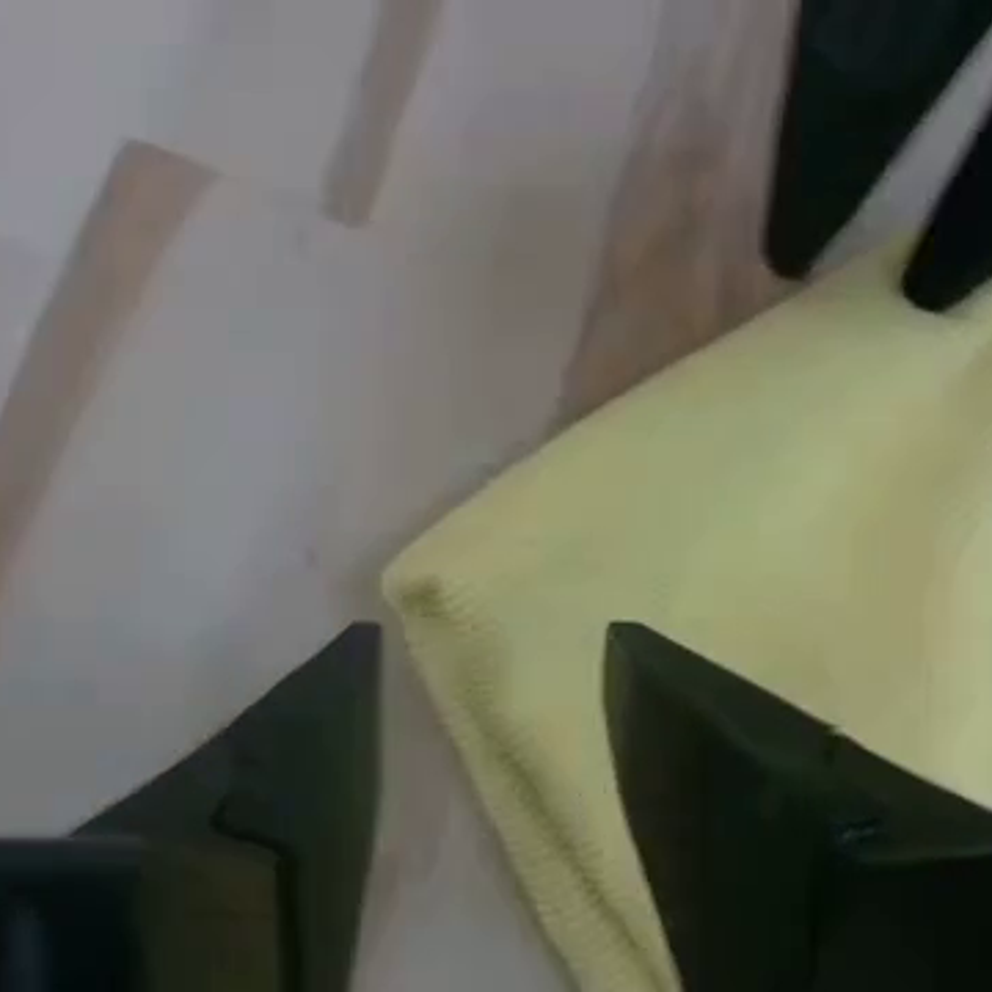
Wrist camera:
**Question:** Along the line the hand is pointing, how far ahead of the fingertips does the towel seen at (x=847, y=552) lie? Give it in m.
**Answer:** 0.06 meters along the approach axis.

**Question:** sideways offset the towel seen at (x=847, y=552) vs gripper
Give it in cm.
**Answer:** Probably 7 centimeters right.

